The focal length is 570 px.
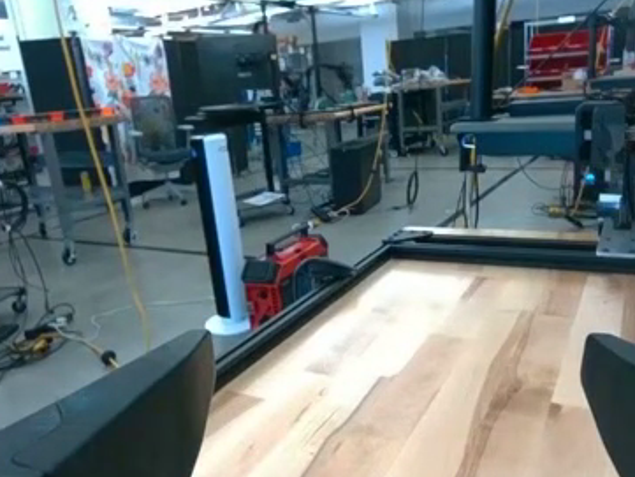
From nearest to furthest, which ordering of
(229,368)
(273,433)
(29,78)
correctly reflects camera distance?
(273,433), (229,368), (29,78)

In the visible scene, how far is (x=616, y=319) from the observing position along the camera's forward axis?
0.57 metres

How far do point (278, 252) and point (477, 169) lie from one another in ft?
4.34

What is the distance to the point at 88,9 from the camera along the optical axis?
505.4 centimetres

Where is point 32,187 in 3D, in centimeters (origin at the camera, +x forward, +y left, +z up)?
(380.5, 184.7, 32.8)

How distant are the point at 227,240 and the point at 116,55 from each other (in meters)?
2.86

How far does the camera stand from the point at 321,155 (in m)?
5.44

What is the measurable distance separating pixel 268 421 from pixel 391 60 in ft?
16.59

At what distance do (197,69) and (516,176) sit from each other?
2630mm

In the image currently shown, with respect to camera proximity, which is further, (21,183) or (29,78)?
(21,183)

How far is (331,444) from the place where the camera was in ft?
1.38

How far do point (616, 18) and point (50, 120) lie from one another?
3594 mm

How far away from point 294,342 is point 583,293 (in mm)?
337

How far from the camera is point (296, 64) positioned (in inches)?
206.57

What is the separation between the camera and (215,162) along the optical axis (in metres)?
2.58

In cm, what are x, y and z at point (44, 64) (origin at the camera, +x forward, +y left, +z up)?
(349.8, 161.7, 103.4)

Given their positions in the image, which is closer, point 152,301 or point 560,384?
point 560,384

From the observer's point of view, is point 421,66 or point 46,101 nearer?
point 46,101

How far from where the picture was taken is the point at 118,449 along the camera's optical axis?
71 millimetres

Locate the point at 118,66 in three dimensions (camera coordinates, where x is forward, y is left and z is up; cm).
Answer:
(478.5, 161.7, 140.6)

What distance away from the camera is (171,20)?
532.3 centimetres

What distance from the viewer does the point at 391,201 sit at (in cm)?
447.7

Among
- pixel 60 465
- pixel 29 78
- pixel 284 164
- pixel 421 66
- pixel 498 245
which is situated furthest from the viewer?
pixel 421 66
